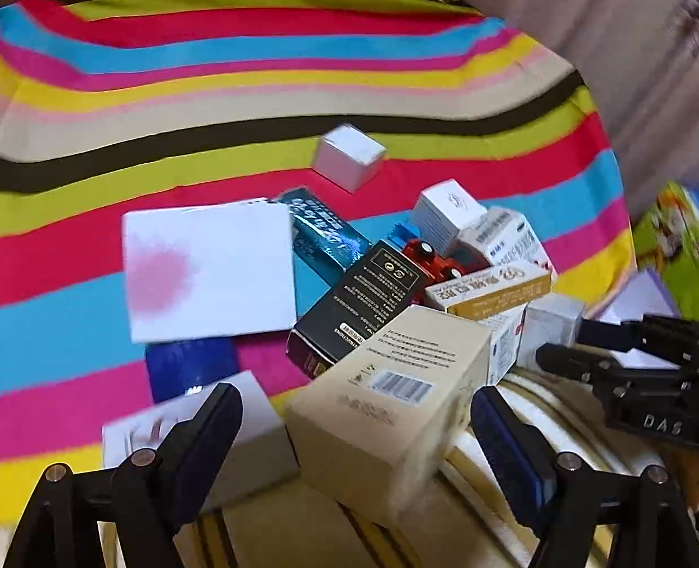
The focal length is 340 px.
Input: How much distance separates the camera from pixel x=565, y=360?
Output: 163 mm
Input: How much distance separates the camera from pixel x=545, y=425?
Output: 156 mm
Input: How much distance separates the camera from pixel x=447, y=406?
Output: 122 mm
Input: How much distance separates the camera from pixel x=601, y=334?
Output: 183 mm
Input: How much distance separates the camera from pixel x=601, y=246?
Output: 351 mm
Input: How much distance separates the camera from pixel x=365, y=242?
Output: 219 mm
